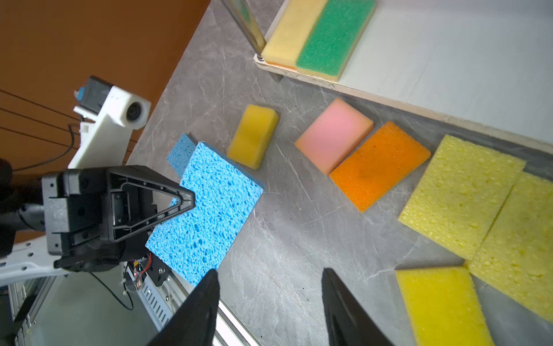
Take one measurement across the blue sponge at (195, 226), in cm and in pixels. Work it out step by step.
Actual span ≈ 12.0 cm
Edges: (171, 267), (233, 163)
Apparent span = sqrt((233 - 171)^2 + (267 - 163)^2) = 121 px
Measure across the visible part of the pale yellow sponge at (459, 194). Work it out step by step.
Actual span ≈ 12.1 cm
Edges: (434, 240), (486, 147)
Apparent span = sqrt((486 - 434)^2 + (240 - 147)^2) = 107 px
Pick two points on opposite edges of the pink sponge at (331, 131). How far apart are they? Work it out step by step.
Actual span ≈ 7.4 cm
Edges: (317, 118), (351, 150)
Apparent span = sqrt((351 - 317)^2 + (150 - 118)^2) = 47 px
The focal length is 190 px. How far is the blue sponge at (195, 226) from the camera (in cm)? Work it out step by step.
Depth = focal length * actual span / apparent span = 190 * 12.0 / 121 = 18.8 cm
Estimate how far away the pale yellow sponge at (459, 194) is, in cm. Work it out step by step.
Depth = focal length * actual span / apparent span = 190 * 12.1 / 107 = 21.5 cm
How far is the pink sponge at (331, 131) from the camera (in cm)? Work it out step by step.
Depth = focal length * actual span / apparent span = 190 * 7.4 / 47 = 29.9 cm
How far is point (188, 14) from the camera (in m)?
0.603
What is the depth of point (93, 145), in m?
0.183
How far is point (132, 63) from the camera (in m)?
0.553
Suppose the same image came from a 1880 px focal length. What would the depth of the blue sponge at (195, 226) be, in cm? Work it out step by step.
Depth = focal length * actual span / apparent span = 1880 * 12.0 / 121 = 186.4 cm
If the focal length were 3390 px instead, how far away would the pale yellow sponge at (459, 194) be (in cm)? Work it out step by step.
Depth = focal length * actual span / apparent span = 3390 * 12.1 / 107 = 383.4 cm
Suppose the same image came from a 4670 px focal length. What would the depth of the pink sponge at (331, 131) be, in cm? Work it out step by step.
Depth = focal length * actual span / apparent span = 4670 * 7.4 / 47 = 735.3 cm
